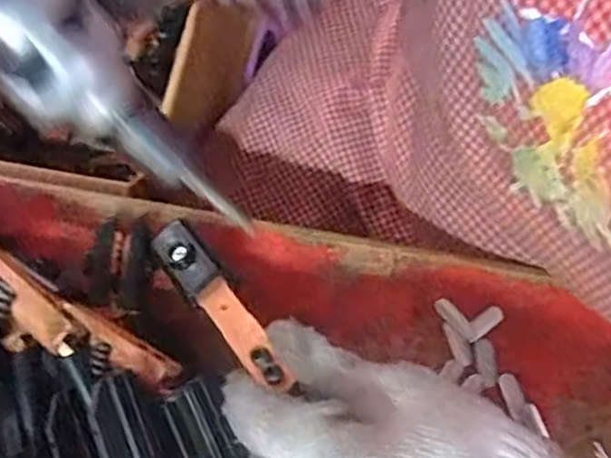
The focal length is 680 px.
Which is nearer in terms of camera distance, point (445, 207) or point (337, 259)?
point (337, 259)

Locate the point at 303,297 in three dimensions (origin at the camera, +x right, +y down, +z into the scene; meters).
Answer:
(-0.001, 0.034, 0.336)

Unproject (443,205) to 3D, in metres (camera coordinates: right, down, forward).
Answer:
(0.075, -0.013, 0.375)

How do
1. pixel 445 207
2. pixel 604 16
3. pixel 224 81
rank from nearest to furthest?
pixel 604 16 → pixel 445 207 → pixel 224 81

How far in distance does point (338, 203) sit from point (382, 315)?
0.12 m

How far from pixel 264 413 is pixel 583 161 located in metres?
0.15

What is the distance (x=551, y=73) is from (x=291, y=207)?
22.6 cm

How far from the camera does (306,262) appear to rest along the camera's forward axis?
0.34 meters

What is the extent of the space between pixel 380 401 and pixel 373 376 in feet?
0.04

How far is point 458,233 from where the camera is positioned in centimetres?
36.9

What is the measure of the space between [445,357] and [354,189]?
0.14 meters

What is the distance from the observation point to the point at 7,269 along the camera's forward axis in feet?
0.89

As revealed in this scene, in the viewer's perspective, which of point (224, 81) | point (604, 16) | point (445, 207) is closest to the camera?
point (604, 16)

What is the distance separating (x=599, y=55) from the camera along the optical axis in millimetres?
231

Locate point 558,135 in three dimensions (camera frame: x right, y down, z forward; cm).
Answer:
(9.4, -3.5, 25.8)

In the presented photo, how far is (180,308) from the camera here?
0.33m

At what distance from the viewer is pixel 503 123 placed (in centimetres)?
28.9

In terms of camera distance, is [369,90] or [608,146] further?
[369,90]

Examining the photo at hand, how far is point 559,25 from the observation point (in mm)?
241

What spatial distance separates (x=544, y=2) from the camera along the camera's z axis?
24.3 centimetres

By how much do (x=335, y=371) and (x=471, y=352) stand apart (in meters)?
0.10

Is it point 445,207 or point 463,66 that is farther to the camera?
point 445,207

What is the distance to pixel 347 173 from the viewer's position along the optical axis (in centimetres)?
44.0
